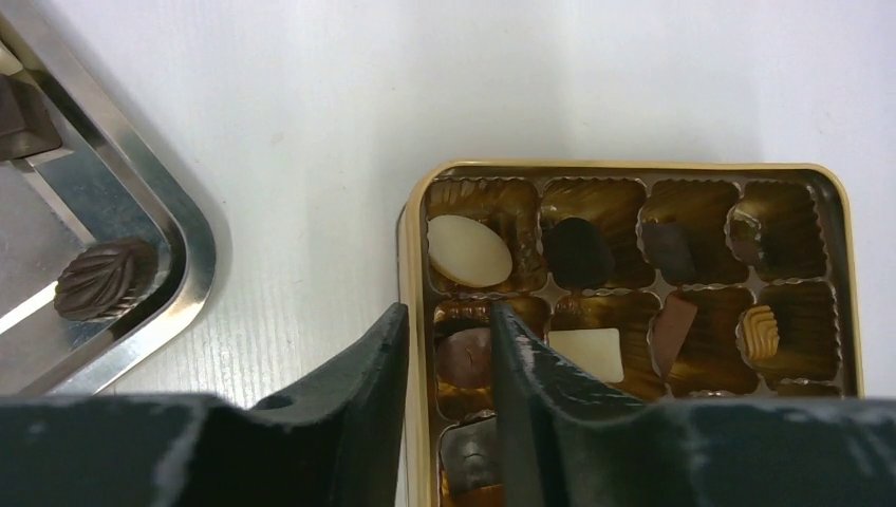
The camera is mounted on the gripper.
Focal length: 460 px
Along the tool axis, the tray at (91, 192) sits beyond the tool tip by five centimetres.
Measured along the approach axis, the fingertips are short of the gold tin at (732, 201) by five centimetres.
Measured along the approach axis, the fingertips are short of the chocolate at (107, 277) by two centimetres.
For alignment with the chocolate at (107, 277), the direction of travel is left.
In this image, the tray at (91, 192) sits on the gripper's left.
